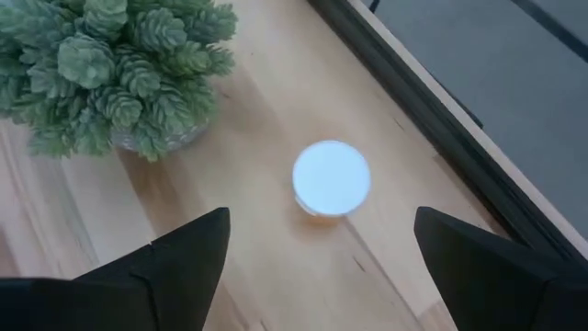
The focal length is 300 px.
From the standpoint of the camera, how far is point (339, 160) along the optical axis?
0.17m

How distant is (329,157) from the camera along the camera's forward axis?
0.17 metres

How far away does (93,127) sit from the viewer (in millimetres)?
159

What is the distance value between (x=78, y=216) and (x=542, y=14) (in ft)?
5.47

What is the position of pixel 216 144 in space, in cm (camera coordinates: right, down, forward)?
(-6.6, -1.9, 24.8)

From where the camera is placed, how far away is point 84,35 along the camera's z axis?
133 millimetres

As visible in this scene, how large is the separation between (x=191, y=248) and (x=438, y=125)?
22.2cm

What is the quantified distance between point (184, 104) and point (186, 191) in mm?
90

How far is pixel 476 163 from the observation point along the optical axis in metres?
0.23

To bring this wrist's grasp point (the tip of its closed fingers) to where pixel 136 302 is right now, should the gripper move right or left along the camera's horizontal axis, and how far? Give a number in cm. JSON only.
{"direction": "left", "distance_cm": 4.0}

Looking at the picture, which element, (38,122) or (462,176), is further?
(462,176)

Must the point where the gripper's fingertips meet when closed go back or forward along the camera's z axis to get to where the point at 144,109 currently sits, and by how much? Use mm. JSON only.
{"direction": "forward", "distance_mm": 53}

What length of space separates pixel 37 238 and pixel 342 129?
0.25 m

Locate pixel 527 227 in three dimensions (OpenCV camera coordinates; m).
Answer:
(0.170, 0.044, 0.216)

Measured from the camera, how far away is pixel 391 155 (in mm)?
244

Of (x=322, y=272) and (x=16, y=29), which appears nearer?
(x=16, y=29)

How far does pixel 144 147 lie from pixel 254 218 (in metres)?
0.10

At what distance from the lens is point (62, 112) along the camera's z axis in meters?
0.16

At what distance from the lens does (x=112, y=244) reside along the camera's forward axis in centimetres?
22.2

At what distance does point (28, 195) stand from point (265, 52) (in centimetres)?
23.0

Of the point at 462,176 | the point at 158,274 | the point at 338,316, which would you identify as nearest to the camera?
the point at 158,274

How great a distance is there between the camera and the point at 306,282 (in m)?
0.21

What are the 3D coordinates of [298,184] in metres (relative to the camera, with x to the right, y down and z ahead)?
(0.002, 0.009, 0.170)

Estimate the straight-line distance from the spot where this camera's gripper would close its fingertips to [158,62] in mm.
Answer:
121

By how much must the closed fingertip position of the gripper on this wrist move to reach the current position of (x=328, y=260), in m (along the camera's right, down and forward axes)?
(0.014, 0.049, 0.108)

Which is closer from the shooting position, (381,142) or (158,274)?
(158,274)

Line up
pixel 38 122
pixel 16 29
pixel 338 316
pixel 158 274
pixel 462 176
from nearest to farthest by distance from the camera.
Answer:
pixel 158 274 < pixel 16 29 < pixel 38 122 < pixel 338 316 < pixel 462 176
